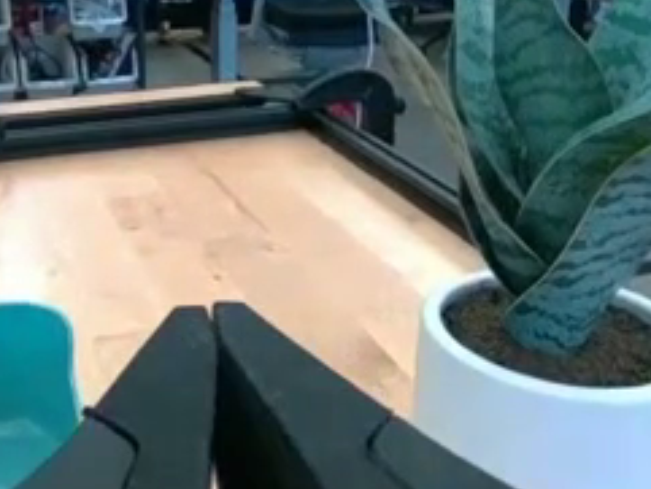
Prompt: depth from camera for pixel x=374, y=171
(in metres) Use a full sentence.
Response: Pixel x=374, y=171 lies at roughly 0.698 metres from the camera.

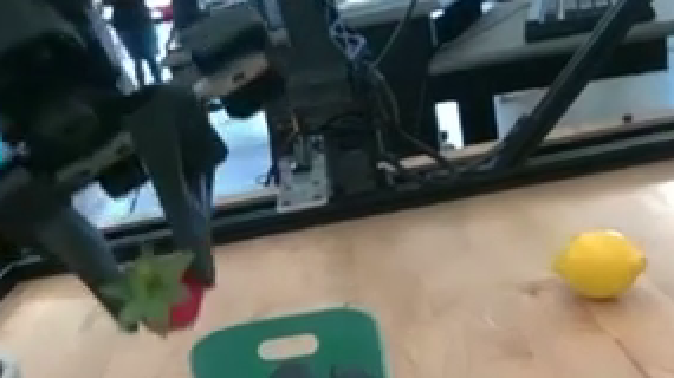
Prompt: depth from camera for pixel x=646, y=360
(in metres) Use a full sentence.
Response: Pixel x=646, y=360 lies at roughly 0.430 metres from the camera.

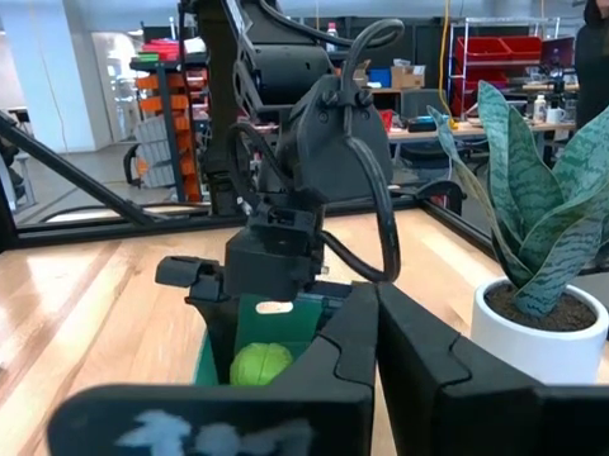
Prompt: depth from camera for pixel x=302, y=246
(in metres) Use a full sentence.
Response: Pixel x=302, y=246 lies at roughly 0.276 metres from the camera.

